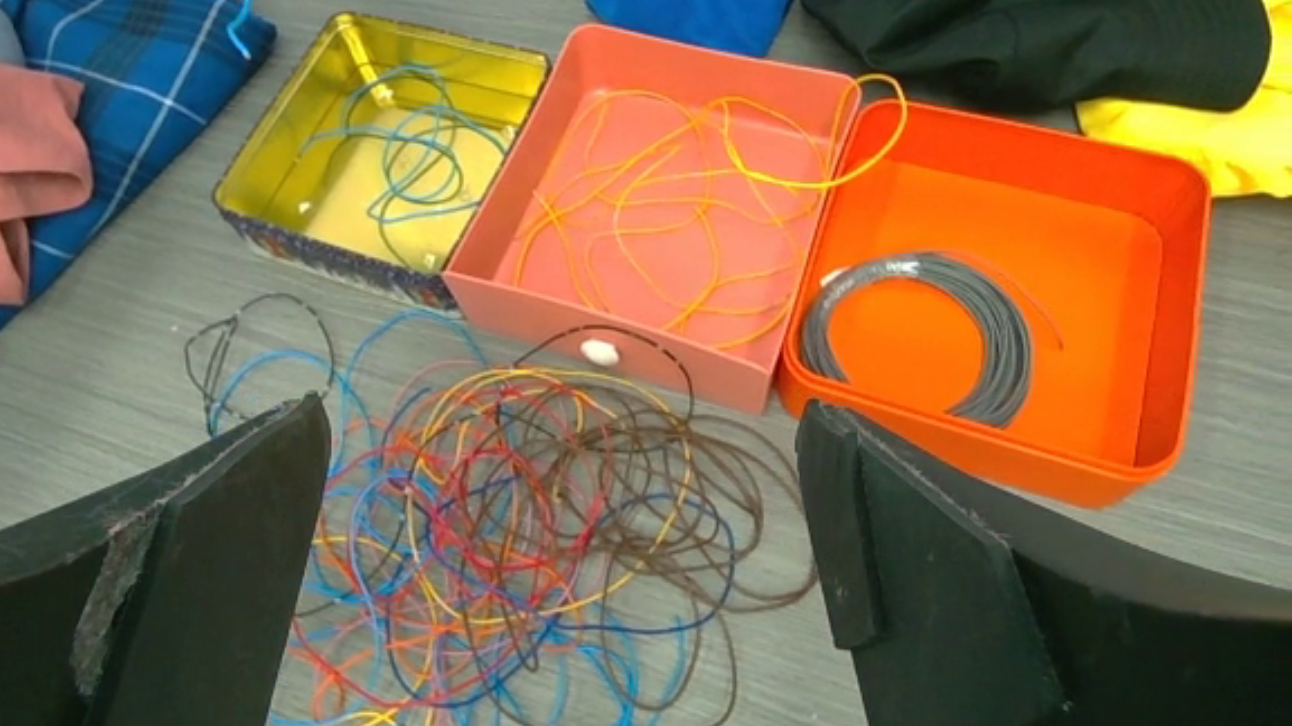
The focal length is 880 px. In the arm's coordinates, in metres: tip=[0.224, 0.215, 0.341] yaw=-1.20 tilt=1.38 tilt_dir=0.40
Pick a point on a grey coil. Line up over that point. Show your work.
Grey coil: at (995, 397)
Where the gripper would land: (681, 675)
Error right in the image ≈ 0.172 m
Error up in the image ≈ 0.131 m
Image right, in the arm's axes = (cos(yaw), sin(yaw)) = (cos(-1.20), sin(-1.20)) = (0.362, -0.932)
Image up, in the arm's axes = (-sin(yaw), cos(yaw)) = (0.932, 0.362)
Move = error right × image right + error up × image up = 0.172 × (0.362, -0.932) + 0.131 × (0.932, 0.362) = (0.184, -0.113) m
Target = tip + move = (0.224, 0.215) + (0.184, -0.113) = (0.408, 0.102) m
Distance to move = √(0.184² + (-0.113)²) = 0.216 m
Already lined up (within 0.02 m)? 0.216 ≥ 0.02, so no
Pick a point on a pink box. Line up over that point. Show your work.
Pink box: at (616, 222)
Where the gripper would land: (681, 675)
Error right in the image ≈ -0.026 m
Error up in the image ≈ 0.265 m
Image right, in the arm's axes = (cos(yaw), sin(yaw)) = (cos(-1.20), sin(-1.20)) = (0.362, -0.932)
Image up, in the arm's axes = (-sin(yaw), cos(yaw)) = (0.932, 0.362)
Move = error right × image right + error up × image up = -0.026 × (0.362, -0.932) + 0.265 × (0.932, 0.362) = (0.238, 0.120) m
Target = tip + move = (0.224, 0.215) + (0.238, 0.120) = (0.462, 0.335) m
Distance to move = √(0.238² + 0.120²) = 0.267 m
Already lined up (within 0.02 m)? 0.267 ≥ 0.02, so no
